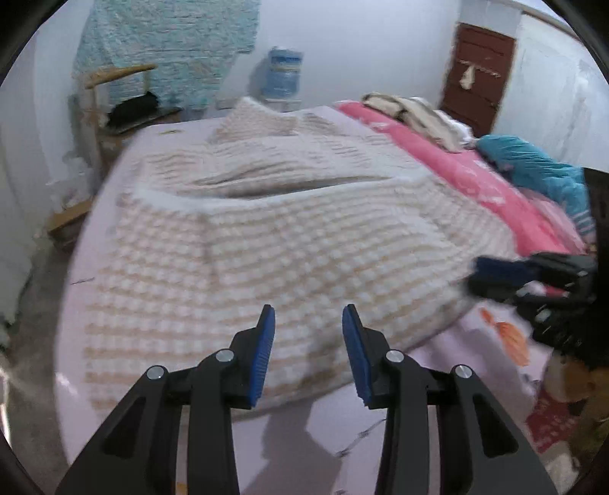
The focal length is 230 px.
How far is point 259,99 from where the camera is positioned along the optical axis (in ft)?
4.78

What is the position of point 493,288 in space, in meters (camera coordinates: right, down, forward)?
(0.142, 0.024, 0.133)

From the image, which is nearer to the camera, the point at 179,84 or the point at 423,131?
the point at 423,131

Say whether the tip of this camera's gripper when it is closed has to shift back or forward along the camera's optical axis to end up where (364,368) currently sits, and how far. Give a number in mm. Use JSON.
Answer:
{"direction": "back", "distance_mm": 57}

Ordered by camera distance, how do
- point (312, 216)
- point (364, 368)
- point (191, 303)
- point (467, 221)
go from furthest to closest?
point (467, 221)
point (312, 216)
point (191, 303)
point (364, 368)

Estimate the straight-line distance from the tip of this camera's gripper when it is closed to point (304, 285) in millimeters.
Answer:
35

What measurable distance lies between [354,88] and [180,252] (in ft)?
7.13

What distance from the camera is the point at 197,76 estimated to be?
3.727 feet

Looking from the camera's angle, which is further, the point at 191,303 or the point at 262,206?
the point at 262,206

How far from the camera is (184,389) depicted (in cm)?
6.2

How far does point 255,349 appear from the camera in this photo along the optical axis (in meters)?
0.08

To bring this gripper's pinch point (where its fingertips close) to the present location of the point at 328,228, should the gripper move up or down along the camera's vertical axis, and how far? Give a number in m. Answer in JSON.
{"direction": "up", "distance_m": 0.057}

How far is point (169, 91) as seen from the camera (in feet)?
3.64

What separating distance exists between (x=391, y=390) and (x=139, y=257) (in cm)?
18.1

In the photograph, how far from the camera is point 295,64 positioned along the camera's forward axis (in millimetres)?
1206

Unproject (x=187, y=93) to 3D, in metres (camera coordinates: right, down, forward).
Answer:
(-0.816, -1.126, 1.185)

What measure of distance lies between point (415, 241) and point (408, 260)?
28 millimetres

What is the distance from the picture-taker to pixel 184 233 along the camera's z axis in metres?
0.17

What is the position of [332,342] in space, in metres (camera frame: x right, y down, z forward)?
(0.018, 0.054, 0.138)

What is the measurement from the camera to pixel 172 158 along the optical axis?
0.24 meters

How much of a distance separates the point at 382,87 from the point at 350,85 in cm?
39.9

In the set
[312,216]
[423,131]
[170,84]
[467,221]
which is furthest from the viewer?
[170,84]

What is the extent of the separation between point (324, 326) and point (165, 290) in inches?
4.44

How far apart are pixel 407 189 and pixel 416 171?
0.08 meters

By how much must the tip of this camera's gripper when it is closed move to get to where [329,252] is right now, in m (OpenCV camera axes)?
(0.019, -0.038, 0.045)

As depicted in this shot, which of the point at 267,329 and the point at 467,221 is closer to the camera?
the point at 267,329

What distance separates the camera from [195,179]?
0.750 feet
